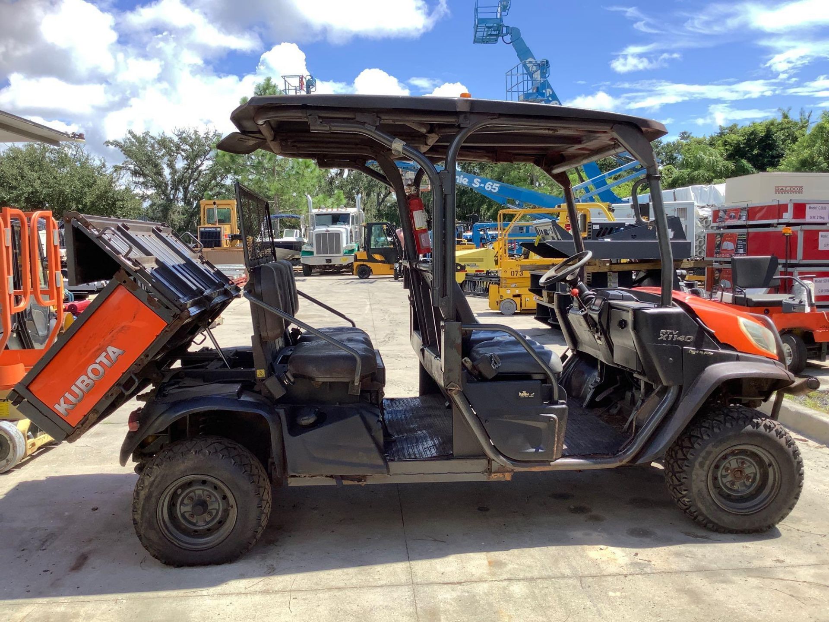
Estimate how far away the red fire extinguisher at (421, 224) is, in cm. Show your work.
Endpoints: (414, 194), (425, 254)
Real size ≈ 38.0 cm
Size in pixels = √((425 - 414)² + (254 - 194)²) = 61 px
Focal length ≈ 640 px
Distance from the camera = focal length × real size / size in pixels = 640 × 38.0 / 61 = 398.7 cm
